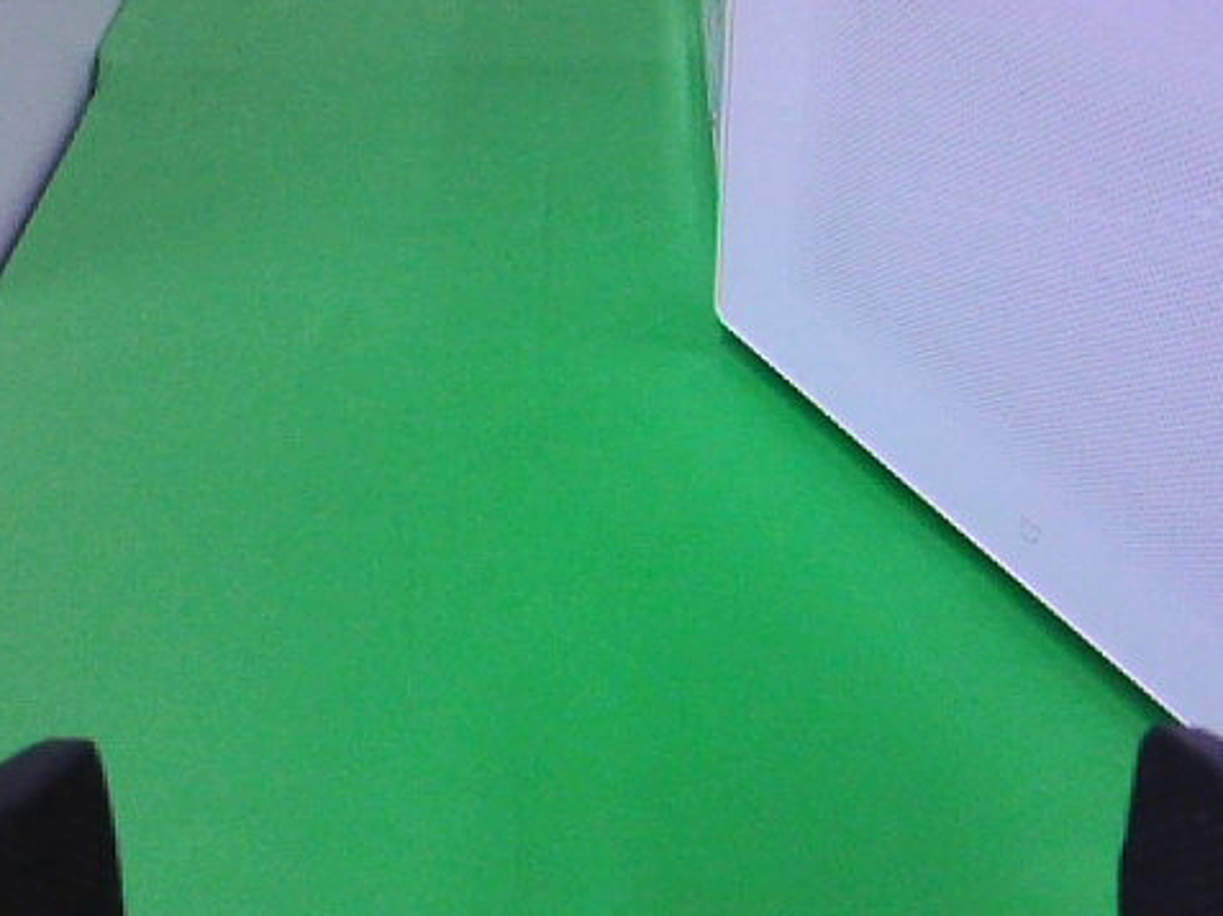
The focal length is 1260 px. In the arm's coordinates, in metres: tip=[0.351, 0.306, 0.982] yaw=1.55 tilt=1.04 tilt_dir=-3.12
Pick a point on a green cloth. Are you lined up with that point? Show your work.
Green cloth: pixel (611, 788)
Going straight down, the gripper lands: below the picture
Offset right in the picture ≈ -0.016 m
Offset up in the picture ≈ 0.133 m
Picture right, in the arm's axes = (cos(yaw), sin(yaw)) = (cos(1.55), sin(1.55)) = (0.021, 1.000)
Picture up, in the arm's axes = (-sin(yaw), cos(yaw)) = (-1.000, 0.021)
Move = offset right · picture right + offset up · picture up = -0.016 · (0.021, 1.000) + 0.133 · (-1.000, 0.021) = (-0.133, -0.013) m
Goal = tip + move = (0.351, 0.306) + (-0.133, -0.013) = (0.218, 0.293) m
Distance to move = √((-0.133)² + (-0.013)²) = 0.134 m
Lined up (within 0.02 m)? 0.134 ≥ 0.02, so no
